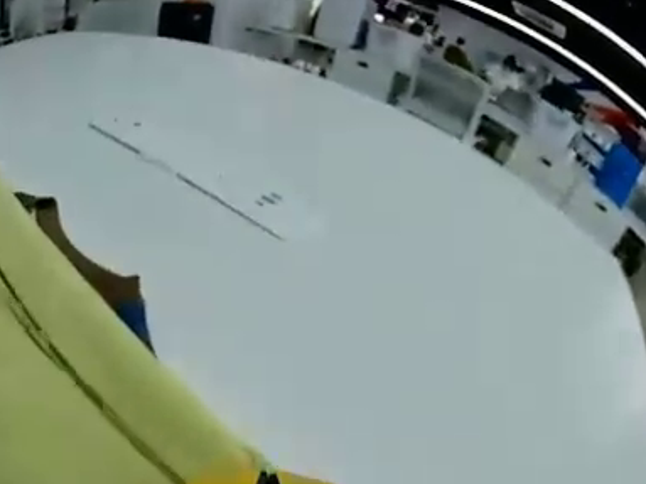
1. Work out how far the point at column 209, row 279 is from the camera's viewpoint. In cm, please. Answer in JSON.
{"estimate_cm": 19.9}
2. For this image, is the point at column 466, row 479 less than 7 centimeters away from the camera? Answer in JSON.
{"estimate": false}
3. the depth at the point at column 149, row 29 in cm? Answer in JSON.
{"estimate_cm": 245.4}
4. The point at column 366, row 64 is how far from the point at column 341, row 137 in cm? Answer in JSON.
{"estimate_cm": 179.5}
5. Would the point at column 366, row 64 be more than 300 centimeters from the camera in this shot? Answer in JSON.
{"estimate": false}
6. Give me the direct distance from the point at column 409, row 24 to the point at column 157, row 437. In cm, please. Answer in JSON.
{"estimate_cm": 487.1}
